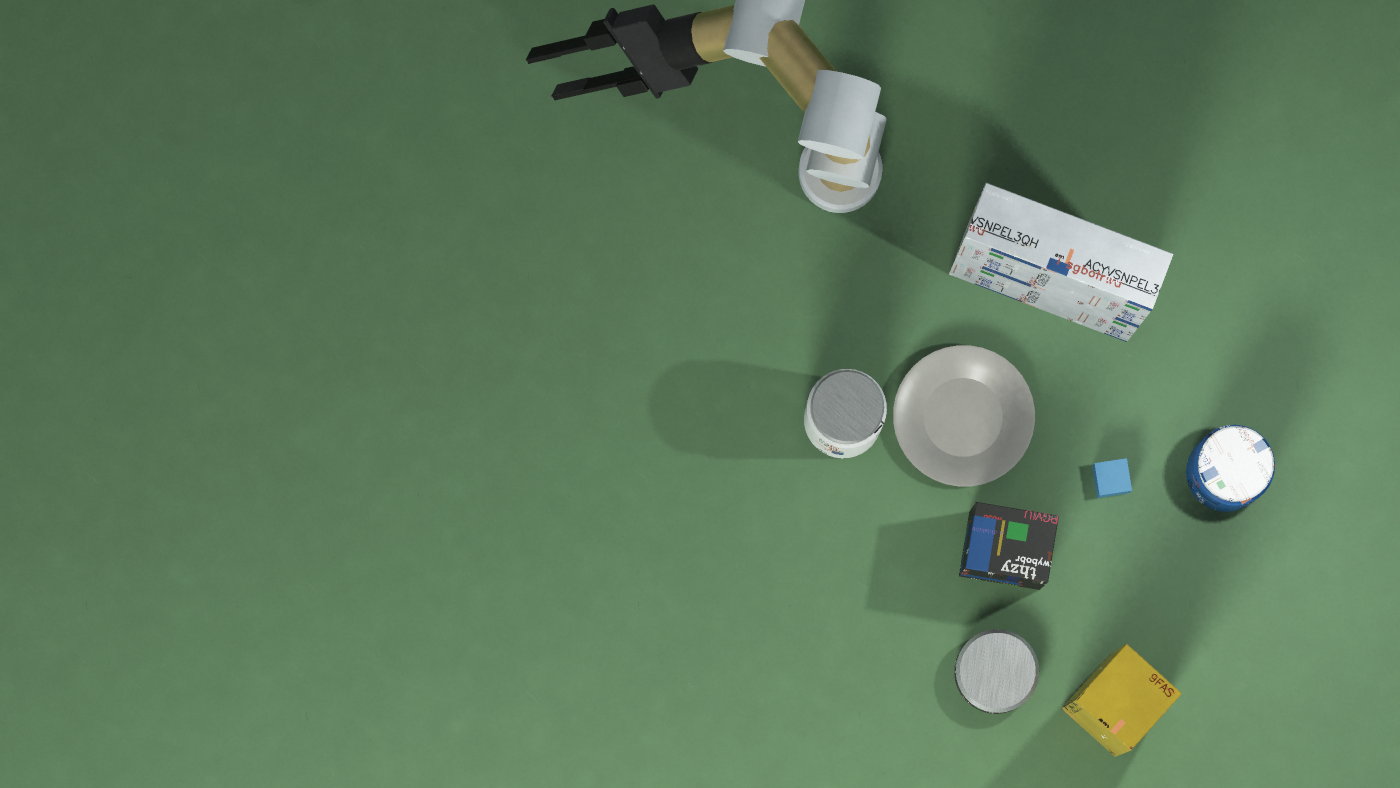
The distance of the can at <996, 671> from the plate at <964, 415> is about 0.9 feet.
In this image, the depth of the can at <996, 671> is roughly 17.9 feet.
The distance between the lens and the plate at <964, 415> is 18.1 feet.
